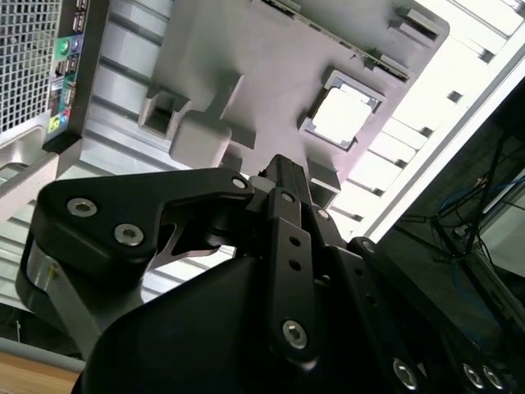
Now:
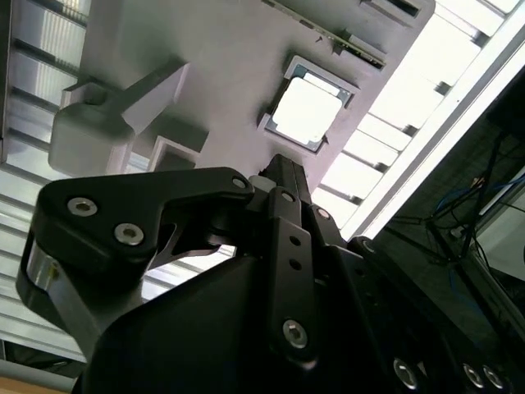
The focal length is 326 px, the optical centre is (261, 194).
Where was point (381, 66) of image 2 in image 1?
[405, 79]
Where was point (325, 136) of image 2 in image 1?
[355, 137]
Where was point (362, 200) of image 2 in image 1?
[382, 192]
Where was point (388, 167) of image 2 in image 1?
[406, 164]
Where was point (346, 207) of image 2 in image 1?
[369, 197]
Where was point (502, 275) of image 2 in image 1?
[506, 273]
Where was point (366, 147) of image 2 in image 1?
[388, 146]
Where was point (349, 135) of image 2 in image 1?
[375, 136]
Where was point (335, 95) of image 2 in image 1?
[366, 102]
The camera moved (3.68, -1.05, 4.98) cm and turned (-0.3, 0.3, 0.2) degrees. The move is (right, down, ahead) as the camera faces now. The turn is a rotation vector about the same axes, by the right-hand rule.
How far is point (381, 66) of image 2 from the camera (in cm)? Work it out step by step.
Match in image 1: (405, 79)
Lens distortion: small
Without the rotation = (405, 79) rotated by (0.3, -0.3, -0.2) degrees = (403, 77)
Shift in x = 403 - 381 = 22 px
Pixels from centre = 403 - 261 = 142 px
Depth = (focal length × move right - pixels from centre × move ahead) / shift = (326 × 3.68 - 142 × 4.98) / 22 = (1199.68 - 707.16) / 22 = 492.52 / 22 = 22.4 cm
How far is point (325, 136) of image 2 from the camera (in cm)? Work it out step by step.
Match in image 1: (355, 137)
Lens distortion: small
Without the rotation = (355, 137) rotated by (0.3, -0.3, -0.2) degrees = (353, 135)
Shift in x = 353 - 325 = 28 px
Pixels from centre = 353 - 261 = 92 px
Depth = (focal length × move right - pixels from centre × move ahead) / shift = (326 × 3.68 - 92 × 4.98) / 28 = (1199.68 - 458.16) / 28 = 741.52 / 28 = 26.5 cm
